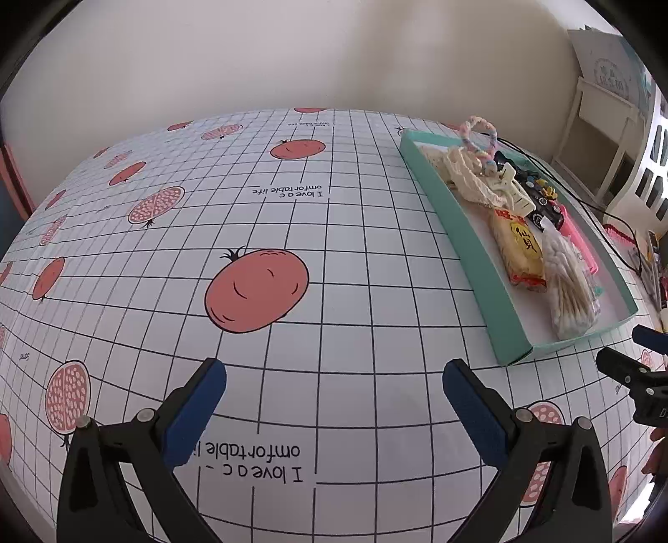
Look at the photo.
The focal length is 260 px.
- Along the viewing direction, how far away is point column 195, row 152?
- It's 29.7 centimeters away.
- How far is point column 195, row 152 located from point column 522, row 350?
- roughly 42.6 centimeters
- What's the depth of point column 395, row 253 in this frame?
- The camera is 18.2 centimeters from point column 395, row 253.
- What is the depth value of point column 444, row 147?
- Its depth is about 28.8 centimeters.
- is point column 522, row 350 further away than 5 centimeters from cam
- Yes.
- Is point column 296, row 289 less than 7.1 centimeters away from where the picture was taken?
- No.
